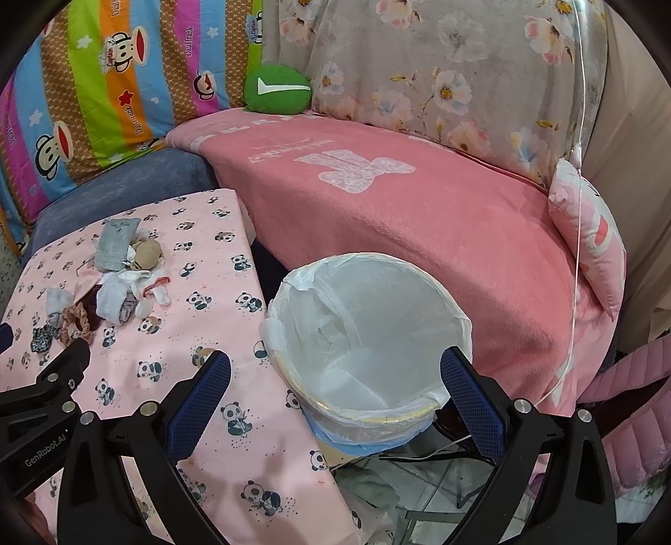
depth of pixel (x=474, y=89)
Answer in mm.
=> 619
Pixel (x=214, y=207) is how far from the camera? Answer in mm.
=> 479
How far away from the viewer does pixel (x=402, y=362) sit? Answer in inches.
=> 17.5
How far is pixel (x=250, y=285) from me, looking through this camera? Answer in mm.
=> 336
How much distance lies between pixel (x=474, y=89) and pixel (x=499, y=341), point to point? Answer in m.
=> 0.838
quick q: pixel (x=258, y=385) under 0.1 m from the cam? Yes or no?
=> no
